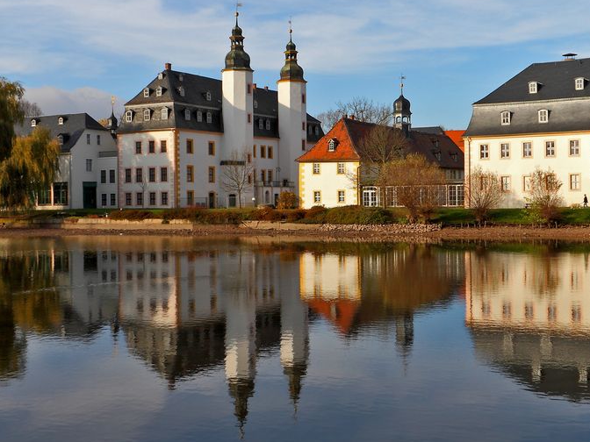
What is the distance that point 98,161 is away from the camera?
7664cm

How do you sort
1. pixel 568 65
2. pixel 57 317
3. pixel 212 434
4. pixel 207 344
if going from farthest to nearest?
pixel 568 65 → pixel 57 317 → pixel 207 344 → pixel 212 434

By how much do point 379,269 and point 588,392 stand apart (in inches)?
687

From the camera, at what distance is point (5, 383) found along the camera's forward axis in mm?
12569

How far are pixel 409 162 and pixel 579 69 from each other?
571 inches

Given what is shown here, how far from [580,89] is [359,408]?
4917 cm

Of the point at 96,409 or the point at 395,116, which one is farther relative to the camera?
the point at 395,116

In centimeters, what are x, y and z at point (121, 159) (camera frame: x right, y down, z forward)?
(-1640, -585, 7367)

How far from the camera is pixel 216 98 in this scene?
251ft

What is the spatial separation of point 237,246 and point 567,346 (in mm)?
27761

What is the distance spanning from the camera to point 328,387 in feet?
40.3

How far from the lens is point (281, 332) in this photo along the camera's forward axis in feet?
54.8

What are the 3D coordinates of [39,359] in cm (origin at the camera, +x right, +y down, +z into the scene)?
(-471, 255, 1427)

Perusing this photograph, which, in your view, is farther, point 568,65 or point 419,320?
point 568,65

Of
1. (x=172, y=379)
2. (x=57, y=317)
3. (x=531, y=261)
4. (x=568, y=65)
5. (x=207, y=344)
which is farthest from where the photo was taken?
(x=568, y=65)

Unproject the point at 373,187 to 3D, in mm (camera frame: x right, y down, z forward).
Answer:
(5990, -2579, 60123)

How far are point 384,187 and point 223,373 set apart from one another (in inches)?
1734

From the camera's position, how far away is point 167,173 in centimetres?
7138

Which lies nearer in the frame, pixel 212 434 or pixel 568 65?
pixel 212 434

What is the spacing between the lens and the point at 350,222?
51616mm

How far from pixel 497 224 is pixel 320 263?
21371mm

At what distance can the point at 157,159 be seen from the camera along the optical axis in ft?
236

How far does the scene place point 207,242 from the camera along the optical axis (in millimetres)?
45662
